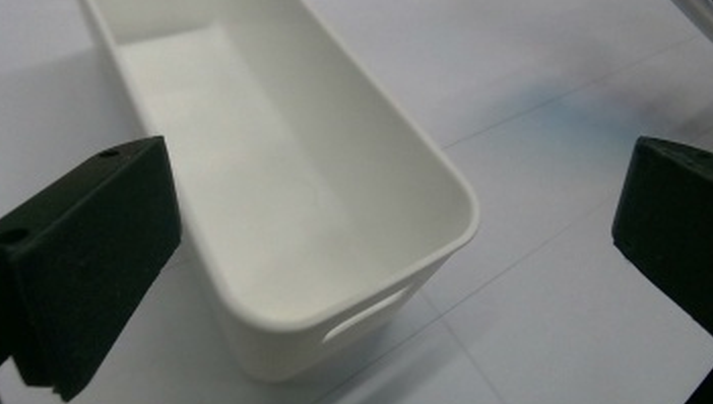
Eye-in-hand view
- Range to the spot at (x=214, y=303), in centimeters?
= 17.9
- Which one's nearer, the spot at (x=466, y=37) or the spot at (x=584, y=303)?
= spot at (x=584, y=303)
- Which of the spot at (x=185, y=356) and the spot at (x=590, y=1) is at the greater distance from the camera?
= spot at (x=590, y=1)
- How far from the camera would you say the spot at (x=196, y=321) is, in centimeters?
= 21.5
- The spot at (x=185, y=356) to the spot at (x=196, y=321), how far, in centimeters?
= 1.6
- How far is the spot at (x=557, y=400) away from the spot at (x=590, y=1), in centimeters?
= 45.1
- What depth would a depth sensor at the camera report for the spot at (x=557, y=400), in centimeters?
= 22.4
